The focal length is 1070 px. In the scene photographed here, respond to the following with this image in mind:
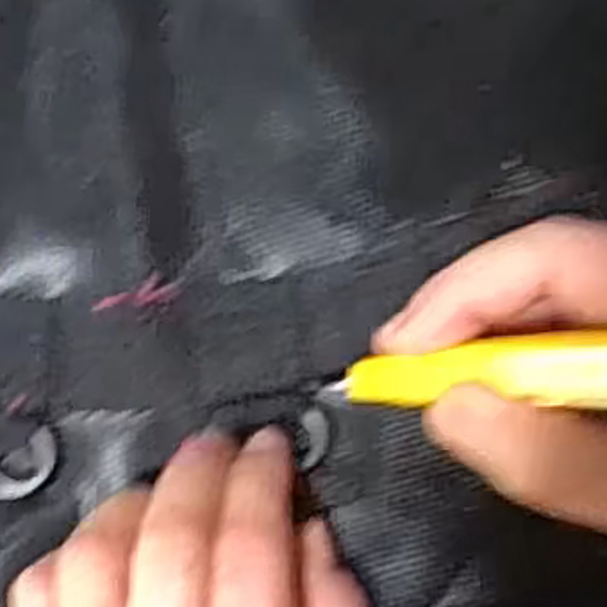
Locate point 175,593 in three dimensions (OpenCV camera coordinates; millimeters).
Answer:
(-34, 77, 281)

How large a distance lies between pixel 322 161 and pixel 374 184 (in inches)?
0.70

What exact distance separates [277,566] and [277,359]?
0.076 meters

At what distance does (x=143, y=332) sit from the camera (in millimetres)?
340

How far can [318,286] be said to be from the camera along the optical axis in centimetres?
34.0

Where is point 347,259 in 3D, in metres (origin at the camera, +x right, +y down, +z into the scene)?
(0.014, -0.013, 0.339)

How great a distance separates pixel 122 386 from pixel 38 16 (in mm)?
124

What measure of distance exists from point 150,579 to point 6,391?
8.7 centimetres

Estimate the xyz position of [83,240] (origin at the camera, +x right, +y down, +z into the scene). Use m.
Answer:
(-0.070, -0.020, 0.343)

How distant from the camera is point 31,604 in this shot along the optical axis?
299 mm

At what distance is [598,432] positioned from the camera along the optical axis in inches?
9.78

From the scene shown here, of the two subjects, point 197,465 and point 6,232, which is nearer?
point 197,465

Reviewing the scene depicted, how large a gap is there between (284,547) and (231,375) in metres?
0.069

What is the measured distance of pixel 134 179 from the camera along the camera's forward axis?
34.4 cm

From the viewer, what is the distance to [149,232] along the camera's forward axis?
13.37 inches

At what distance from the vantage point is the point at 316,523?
12.52 inches

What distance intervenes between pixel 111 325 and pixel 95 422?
3.1cm

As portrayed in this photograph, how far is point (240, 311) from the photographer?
1.119 ft

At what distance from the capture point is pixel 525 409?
0.255 meters
